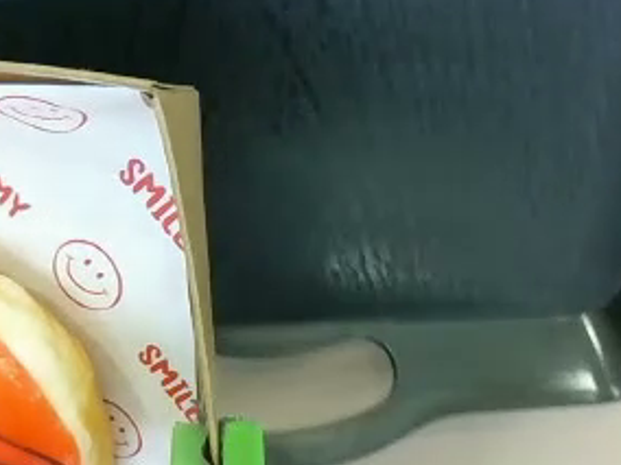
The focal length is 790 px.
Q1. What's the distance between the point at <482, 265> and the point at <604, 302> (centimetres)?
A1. 4.9 cm.

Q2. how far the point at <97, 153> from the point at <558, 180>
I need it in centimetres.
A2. 15.2 cm.

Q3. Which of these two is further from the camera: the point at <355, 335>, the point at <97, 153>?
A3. The point at <355, 335>.

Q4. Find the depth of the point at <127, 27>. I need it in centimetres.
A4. 20.6 cm.

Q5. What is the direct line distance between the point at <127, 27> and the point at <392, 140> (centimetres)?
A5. 8.1 cm.

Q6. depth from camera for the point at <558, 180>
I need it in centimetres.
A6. 23.6 cm.

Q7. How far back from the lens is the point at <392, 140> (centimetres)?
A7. 22.6 cm.

